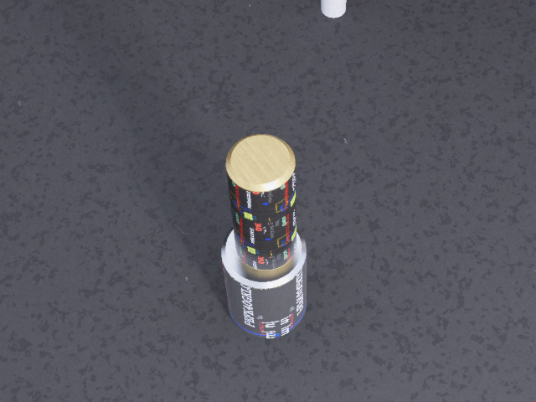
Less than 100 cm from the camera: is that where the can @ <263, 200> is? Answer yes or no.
yes

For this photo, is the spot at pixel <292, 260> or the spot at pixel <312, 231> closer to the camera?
the spot at pixel <292, 260>

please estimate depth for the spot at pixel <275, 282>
90.3 cm

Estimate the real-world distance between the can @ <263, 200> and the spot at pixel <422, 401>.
27.5 cm

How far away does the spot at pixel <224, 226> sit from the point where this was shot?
105.9 cm

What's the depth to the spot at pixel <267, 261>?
88.9 cm

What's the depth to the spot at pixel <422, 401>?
95.6 cm

